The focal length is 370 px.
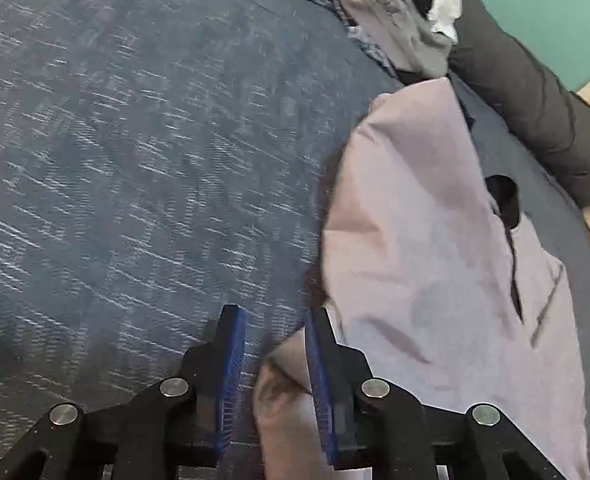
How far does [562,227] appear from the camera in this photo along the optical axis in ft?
2.495

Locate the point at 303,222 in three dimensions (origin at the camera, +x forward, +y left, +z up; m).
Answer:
(0.188, -0.004, 0.009)

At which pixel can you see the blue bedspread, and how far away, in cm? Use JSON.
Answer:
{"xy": [33, 146], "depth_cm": 11.3}

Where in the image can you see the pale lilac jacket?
(428, 266)

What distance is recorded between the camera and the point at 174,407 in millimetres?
71

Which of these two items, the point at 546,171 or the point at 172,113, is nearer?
the point at 172,113

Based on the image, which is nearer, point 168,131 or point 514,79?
point 168,131

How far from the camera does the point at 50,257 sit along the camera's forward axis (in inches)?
4.10

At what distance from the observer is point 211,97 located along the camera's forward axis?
18.7 centimetres

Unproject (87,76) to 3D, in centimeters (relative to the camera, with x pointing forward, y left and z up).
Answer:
(14.2, 9.6, 7.5)

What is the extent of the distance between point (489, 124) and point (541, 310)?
47.5 cm

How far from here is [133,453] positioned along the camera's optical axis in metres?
0.056

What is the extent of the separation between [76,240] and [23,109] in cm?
6.4

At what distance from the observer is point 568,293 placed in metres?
0.425

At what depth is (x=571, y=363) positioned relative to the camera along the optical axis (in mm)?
338

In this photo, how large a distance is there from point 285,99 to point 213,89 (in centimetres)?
5.5

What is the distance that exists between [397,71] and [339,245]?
1.092 ft

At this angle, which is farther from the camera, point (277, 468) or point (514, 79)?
point (514, 79)

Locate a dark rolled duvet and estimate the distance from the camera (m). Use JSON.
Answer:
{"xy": [529, 92], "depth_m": 0.749}

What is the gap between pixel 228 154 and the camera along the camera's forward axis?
0.577 feet
